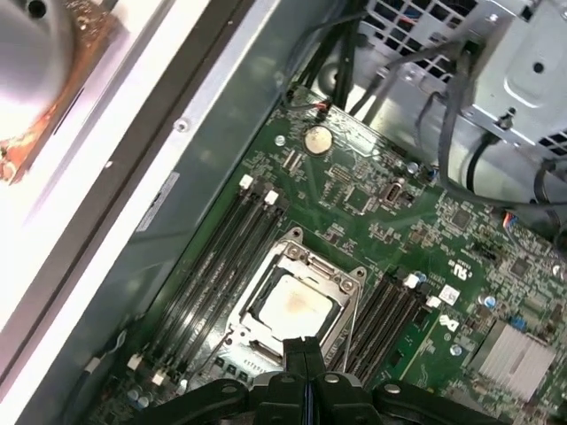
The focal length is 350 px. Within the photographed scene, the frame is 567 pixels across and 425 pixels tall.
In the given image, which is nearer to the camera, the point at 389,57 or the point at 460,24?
the point at 460,24

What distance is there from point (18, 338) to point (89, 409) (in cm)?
18.9

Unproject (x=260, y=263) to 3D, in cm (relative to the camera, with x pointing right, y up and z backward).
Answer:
(-1.6, -3.5, -25.8)

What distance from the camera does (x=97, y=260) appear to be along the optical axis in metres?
0.109

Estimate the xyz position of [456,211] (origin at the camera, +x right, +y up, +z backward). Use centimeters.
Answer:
(13.1, 0.4, -26.3)

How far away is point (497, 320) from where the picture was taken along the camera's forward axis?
0.860 feet

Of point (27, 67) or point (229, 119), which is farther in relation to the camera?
point (27, 67)

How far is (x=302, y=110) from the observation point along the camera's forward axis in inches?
10.25

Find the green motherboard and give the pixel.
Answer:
(371,222)

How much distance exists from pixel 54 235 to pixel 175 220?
14.8 cm

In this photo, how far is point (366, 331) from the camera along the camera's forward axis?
257 millimetres

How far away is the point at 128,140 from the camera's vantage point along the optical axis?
10.8cm

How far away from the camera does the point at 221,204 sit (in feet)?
0.851

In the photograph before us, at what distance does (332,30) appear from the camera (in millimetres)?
275

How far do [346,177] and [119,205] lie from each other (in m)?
0.183

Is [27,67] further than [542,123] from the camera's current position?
Yes

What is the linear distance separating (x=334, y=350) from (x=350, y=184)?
0.403ft

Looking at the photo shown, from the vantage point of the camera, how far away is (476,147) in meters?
0.275
